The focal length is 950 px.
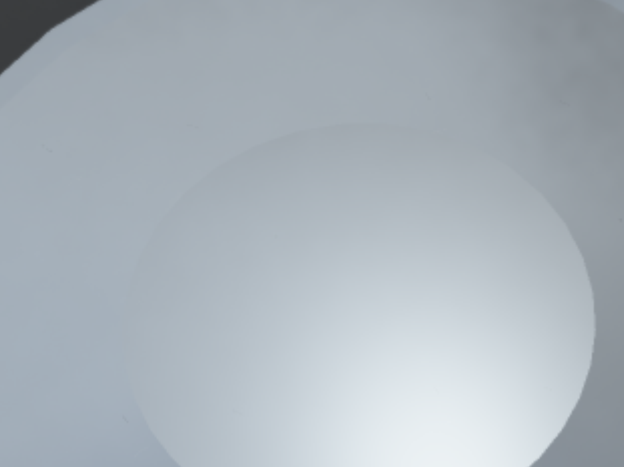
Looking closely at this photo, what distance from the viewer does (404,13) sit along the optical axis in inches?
4.89

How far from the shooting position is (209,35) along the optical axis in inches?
4.90

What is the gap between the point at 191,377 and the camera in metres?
0.16

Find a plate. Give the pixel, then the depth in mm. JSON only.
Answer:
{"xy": [362, 271], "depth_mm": 155}

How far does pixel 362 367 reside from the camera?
0.532 feet

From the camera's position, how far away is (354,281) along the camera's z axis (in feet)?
0.51

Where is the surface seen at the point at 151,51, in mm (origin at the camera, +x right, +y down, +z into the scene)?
(-21, -24, 124)

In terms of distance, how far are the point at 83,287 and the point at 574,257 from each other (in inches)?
3.11

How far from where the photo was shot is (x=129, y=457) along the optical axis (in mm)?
166

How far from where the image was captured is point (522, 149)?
0.472 feet

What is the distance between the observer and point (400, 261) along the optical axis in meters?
0.15

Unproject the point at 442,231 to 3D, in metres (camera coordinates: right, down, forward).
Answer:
(0.021, 0.000, 0.152)
